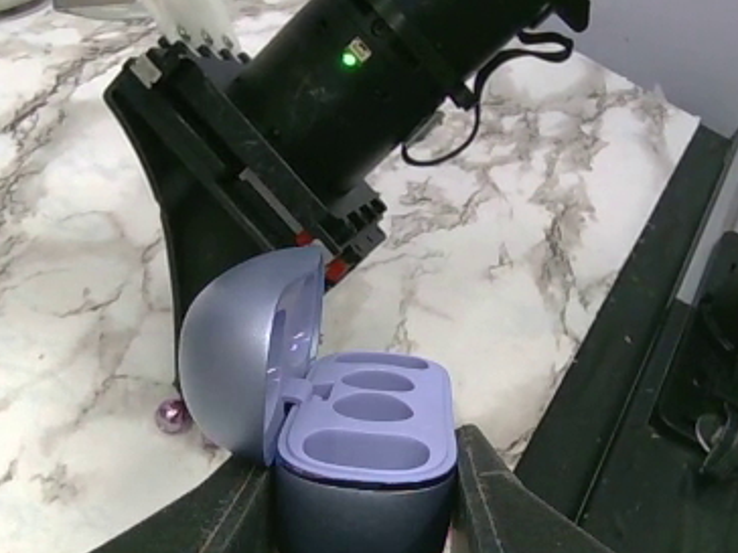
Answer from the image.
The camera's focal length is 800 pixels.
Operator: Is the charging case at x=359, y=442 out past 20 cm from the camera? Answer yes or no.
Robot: no
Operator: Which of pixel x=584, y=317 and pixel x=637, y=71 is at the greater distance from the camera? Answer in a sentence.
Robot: Pixel x=637, y=71 is further away.
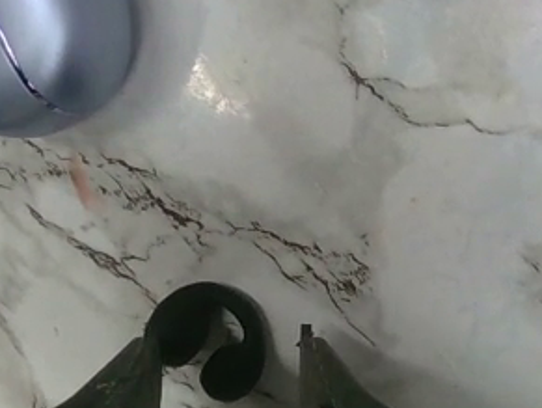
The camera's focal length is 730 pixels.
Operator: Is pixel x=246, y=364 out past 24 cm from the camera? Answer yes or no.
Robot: no
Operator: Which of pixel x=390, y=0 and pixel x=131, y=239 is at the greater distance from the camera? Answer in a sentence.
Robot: Pixel x=131, y=239 is further away.
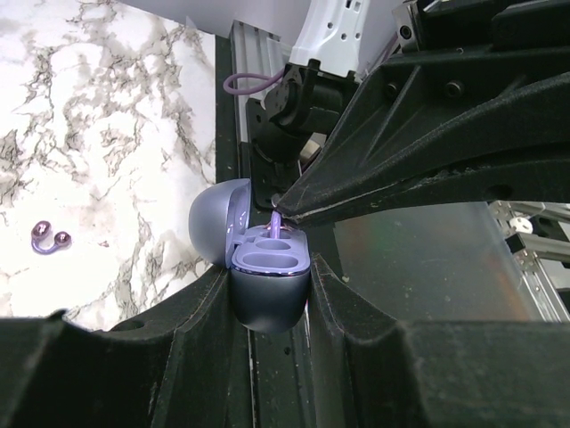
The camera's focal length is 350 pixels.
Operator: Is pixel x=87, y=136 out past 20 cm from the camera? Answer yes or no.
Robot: yes
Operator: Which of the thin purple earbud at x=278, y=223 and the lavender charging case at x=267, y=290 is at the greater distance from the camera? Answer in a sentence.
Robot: The thin purple earbud is further away.
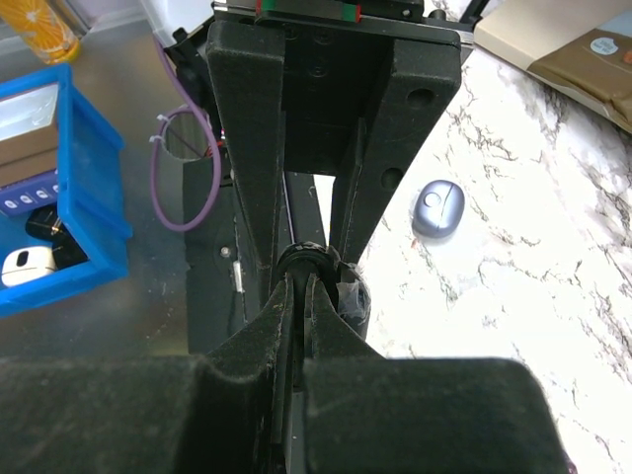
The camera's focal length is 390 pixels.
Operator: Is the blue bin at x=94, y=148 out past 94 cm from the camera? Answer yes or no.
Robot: no
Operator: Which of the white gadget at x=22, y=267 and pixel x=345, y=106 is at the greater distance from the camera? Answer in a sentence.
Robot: The white gadget at x=22, y=267 is further away.
